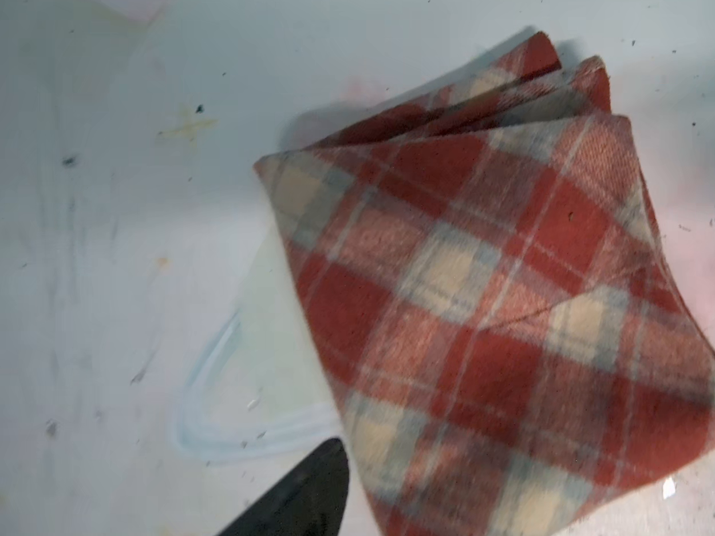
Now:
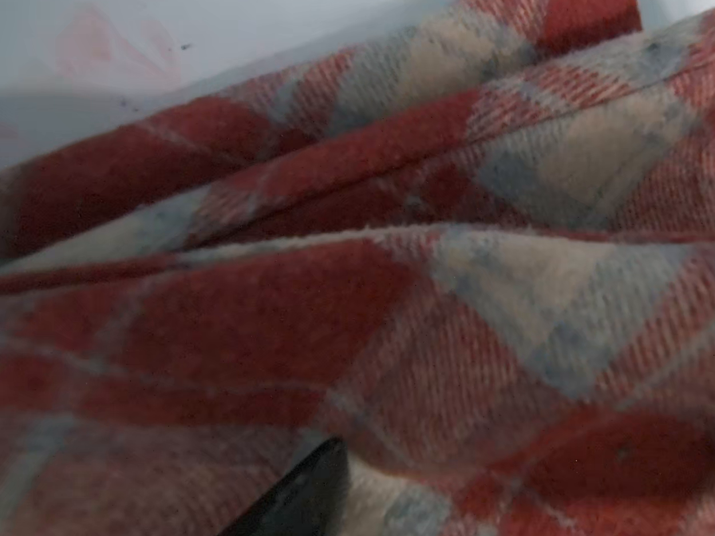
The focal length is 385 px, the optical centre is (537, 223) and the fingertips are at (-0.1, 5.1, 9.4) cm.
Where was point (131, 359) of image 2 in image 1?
[397, 165]
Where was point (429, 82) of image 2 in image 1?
[481, 93]
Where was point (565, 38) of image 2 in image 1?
[531, 74]
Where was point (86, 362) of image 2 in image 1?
[384, 165]
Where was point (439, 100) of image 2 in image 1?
[486, 99]
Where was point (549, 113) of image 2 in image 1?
[526, 99]
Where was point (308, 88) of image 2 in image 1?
[438, 98]
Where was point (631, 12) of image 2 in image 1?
[557, 62]
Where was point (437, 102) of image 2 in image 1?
[485, 99]
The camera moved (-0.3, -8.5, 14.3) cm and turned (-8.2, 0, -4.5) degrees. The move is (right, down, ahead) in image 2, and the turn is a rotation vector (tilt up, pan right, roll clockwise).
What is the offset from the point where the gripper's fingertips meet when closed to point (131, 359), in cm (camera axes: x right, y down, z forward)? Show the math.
In image 1: (397, 165)
Lens distortion: small
Corrected for the turn = (397, 165) rotated by (8.2, 0, 4.5) degrees = (399, 96)
Parallax in x = 399 - 131 = 268 px
Pixels from centre = 399 - 537 = -138 px
Depth = (focal length × move right - pixels from centre × move ahead) / parallax = (385 × (-0.3) - (-138) × 14.3) / 268 = (-115.5 - (-1973.4)) / 268 = 1857.9 / 268 = 6.9 cm
Right of the camera ≈ -7.3 cm
Down from the camera ≈ 2.2 cm
From the fingertips = (right, down, depth) - fingertips = (-7.3, 2.2, 6.9) - (-0.1, 5.1, 9.4) = (-7.2, -2.9, -2.5) cm
Between the fingers? no
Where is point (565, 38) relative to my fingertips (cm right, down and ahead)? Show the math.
In image 1: (531, 74)
Lens distortion: small, but non-square pixels can throw off triangulation
Depth by eye ≈ 10.3 cm
Right of the camera ≈ 0.7 cm
Down from the camera ≈ -4.6 cm
From the fingertips = (right, down, depth) - fingertips = (0.7, -4.6, 10.3) - (-0.1, 5.1, 9.4) = (0.8, -9.7, 0.9) cm
Between the fingers? no
